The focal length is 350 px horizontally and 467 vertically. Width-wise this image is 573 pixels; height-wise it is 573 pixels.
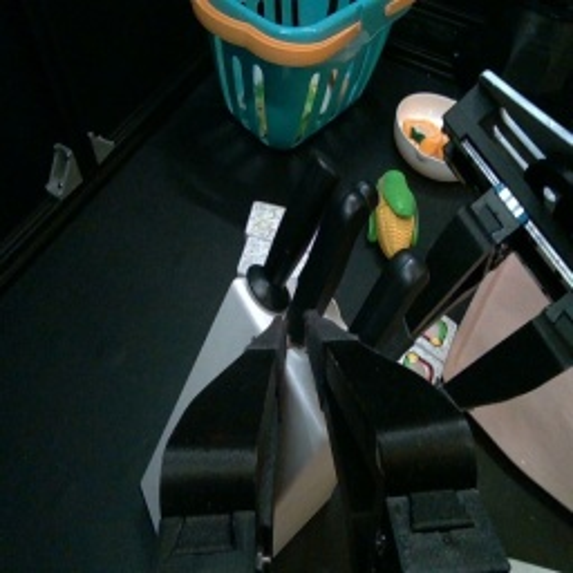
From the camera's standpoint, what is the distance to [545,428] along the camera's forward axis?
26.4cm

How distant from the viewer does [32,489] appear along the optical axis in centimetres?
22.3

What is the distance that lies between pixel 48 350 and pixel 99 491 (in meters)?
0.094

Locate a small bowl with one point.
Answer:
(426, 130)

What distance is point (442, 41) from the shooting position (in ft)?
1.734

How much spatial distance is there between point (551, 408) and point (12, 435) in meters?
0.395

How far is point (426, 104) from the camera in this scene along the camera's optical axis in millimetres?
428

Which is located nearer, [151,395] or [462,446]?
[462,446]

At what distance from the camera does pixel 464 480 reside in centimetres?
7.1

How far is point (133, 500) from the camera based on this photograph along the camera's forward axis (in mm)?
225

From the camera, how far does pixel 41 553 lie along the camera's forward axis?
20.9 cm

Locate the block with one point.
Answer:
[211,348]

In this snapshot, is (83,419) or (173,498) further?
(83,419)

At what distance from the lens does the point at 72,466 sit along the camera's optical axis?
0.230 meters

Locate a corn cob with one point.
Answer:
[392, 213]

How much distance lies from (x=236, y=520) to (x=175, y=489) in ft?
0.042

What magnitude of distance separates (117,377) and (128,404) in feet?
0.062

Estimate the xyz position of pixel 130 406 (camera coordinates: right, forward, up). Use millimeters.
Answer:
(-112, 250, -63)

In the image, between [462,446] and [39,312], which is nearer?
[462,446]

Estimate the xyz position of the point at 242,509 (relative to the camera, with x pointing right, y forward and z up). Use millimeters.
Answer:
(-9, 70, -33)
